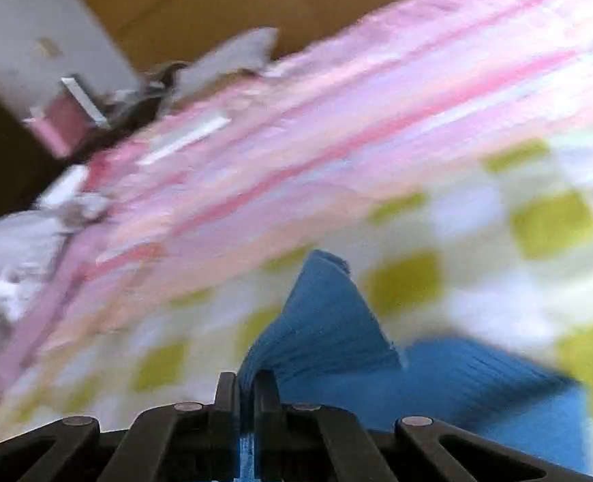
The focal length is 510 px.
The distance between the lens and the spot at pixel [215, 154] is eighty-five centimetres.
Of the spot at pixel [437, 370] and the spot at pixel [460, 212], the shallower in depth is the spot at pixel [437, 370].
The direct distance between the spot at pixel [437, 370] and the spot at pixel [285, 285] works out to nineteen centimetres.
